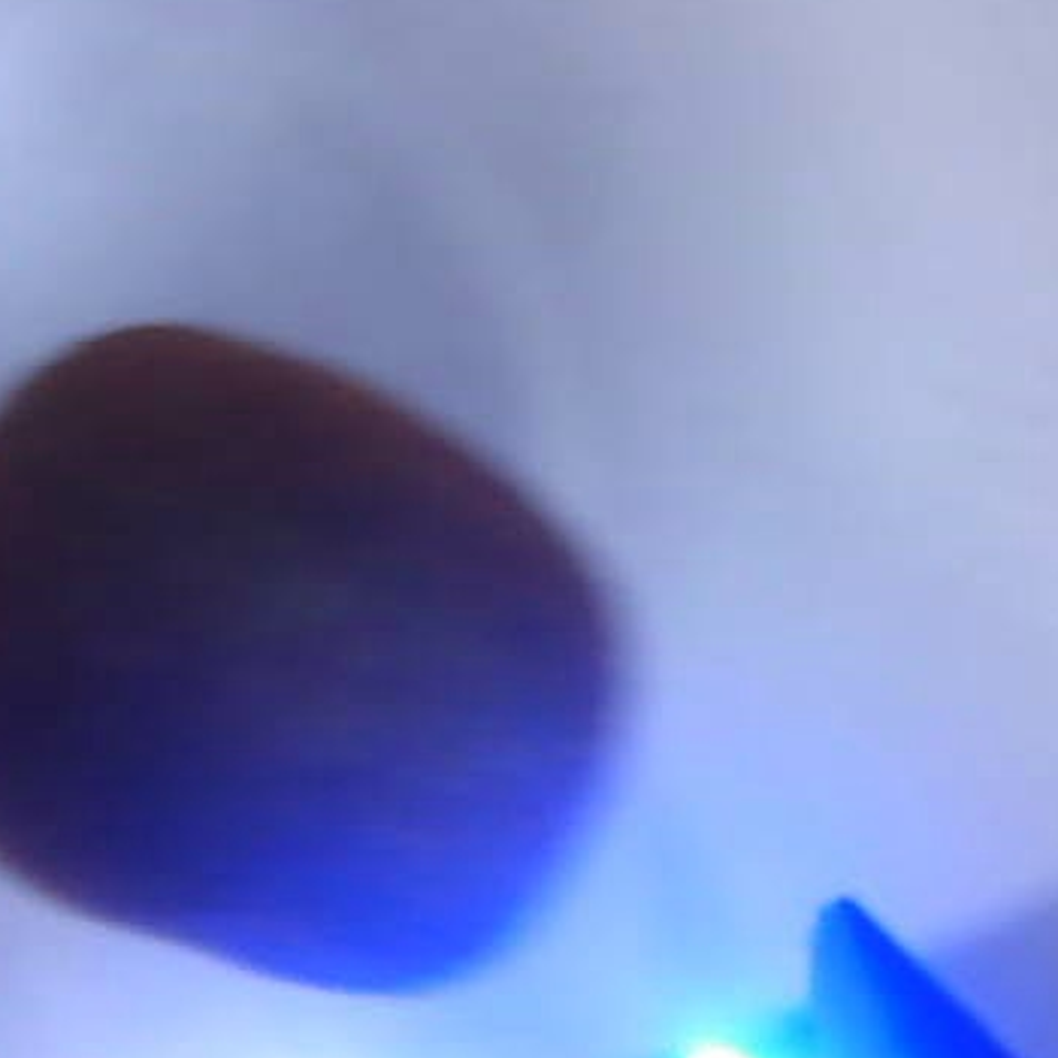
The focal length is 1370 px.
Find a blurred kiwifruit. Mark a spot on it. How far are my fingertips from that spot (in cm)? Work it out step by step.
Where the fingertips would meet: pixel (287, 919), depth ≈ 9.5 cm
Blurred kiwifruit: pixel (252, 654), depth ≈ 16.6 cm
Ahead = object depth - fingertip depth = 16.6 - 9.5 = 7.1 cm
Right of the fingertips ≈ -1.1 cm
Down from the fingertips ≈ -0.3 cm
Straight-line distance = sqrt(ahead^2 + right^2 + down^2) = sqrt(7.1^2 + (-1.1)^2 + (-0.3)^2) = 7.2 cm
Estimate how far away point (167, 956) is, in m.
0.164
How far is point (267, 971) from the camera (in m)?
0.166
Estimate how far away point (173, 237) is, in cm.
16.6
